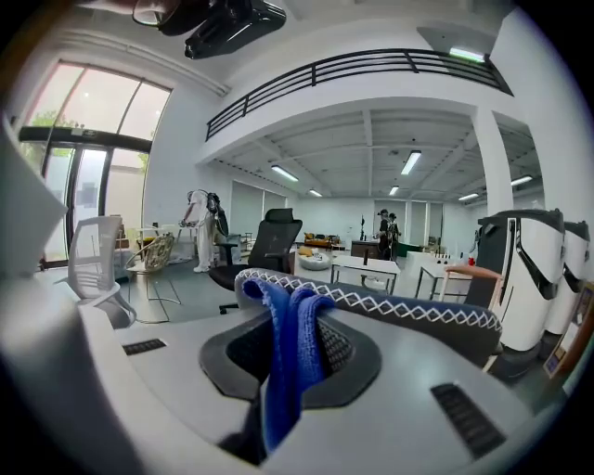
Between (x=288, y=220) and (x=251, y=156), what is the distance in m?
2.827

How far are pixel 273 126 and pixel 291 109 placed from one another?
39.6cm

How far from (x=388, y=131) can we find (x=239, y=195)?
4.291 meters

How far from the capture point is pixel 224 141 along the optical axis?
7.527 ft

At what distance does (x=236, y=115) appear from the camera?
2.324 meters

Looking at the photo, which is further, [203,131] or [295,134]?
[203,131]

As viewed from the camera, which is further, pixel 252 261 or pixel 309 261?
pixel 309 261

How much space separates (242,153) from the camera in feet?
10.137

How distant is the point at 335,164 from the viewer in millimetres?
3460

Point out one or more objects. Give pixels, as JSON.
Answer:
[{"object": "blue cloth", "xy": [287, 372]}]

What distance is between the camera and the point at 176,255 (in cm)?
251.2

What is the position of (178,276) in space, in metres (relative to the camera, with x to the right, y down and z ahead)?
(-2.004, 0.684, 1.861)

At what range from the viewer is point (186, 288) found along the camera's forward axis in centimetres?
154.5

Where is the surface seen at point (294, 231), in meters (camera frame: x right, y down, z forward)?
(-0.043, -0.036, 1.404)

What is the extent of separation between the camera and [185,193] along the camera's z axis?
2822mm

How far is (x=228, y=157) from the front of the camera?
10.613ft

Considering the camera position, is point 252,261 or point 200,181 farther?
point 200,181

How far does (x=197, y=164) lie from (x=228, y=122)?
4.439ft
